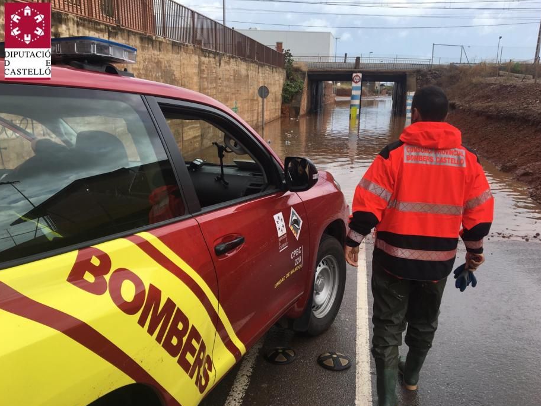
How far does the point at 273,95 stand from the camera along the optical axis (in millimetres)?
34062

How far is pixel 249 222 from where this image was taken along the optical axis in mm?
2160

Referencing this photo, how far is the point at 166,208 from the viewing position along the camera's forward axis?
1.80 meters

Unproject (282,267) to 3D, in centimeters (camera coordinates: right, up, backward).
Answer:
(7, -38, -246)

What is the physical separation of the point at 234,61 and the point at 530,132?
1442 cm

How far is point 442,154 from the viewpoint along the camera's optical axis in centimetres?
222

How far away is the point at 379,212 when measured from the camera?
2.24 metres

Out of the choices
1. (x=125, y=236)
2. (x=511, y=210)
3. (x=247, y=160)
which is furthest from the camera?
(x=511, y=210)

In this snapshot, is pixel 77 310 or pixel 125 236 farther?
pixel 125 236

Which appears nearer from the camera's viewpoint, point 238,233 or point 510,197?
point 238,233

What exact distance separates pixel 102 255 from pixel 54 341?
33 centimetres

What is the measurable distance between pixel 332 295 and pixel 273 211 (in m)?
1.39

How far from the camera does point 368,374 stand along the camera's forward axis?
2.93m

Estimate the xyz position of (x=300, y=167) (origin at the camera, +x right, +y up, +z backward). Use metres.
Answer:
(0.18, 0.22, -2.57)

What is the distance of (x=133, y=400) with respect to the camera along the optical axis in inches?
58.5

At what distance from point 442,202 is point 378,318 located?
0.80 m

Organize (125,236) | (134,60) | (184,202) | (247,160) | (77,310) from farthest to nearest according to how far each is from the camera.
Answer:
1. (247,160)
2. (134,60)
3. (184,202)
4. (125,236)
5. (77,310)

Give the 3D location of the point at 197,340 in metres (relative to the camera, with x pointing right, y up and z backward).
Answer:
(-0.30, -0.57, -1.73)

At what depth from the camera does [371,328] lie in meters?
3.52

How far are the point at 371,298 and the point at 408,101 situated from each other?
29.8 meters

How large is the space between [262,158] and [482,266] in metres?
3.75

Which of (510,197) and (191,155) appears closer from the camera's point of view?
(191,155)

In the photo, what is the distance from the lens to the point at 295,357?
309cm
